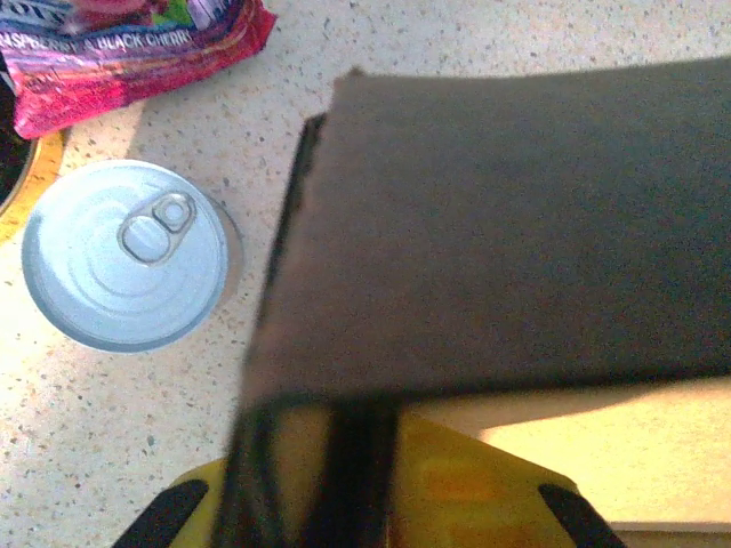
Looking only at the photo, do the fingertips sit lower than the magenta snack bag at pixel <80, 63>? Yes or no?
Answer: Yes.
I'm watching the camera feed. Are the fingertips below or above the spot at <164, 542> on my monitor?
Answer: Above.
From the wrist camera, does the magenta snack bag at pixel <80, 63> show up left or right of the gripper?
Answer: Left.
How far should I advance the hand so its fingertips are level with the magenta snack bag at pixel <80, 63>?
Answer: About 5.3 in.
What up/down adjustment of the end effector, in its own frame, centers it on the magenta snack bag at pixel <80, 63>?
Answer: Up 2.7 in.
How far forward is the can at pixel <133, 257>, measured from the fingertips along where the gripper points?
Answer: About 3.4 in.
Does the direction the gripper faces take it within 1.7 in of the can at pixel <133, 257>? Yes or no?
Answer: No.
